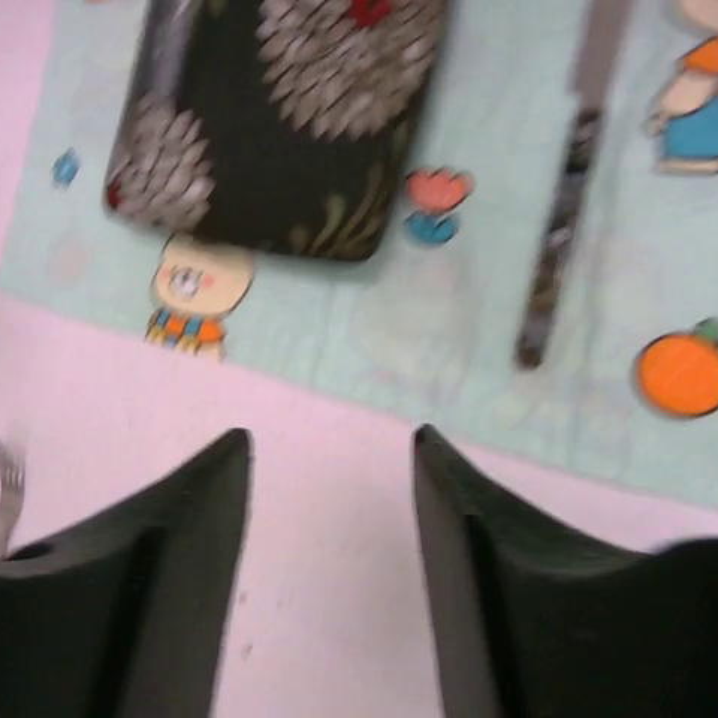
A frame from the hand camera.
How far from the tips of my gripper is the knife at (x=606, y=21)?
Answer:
Approximately 0.229 m.
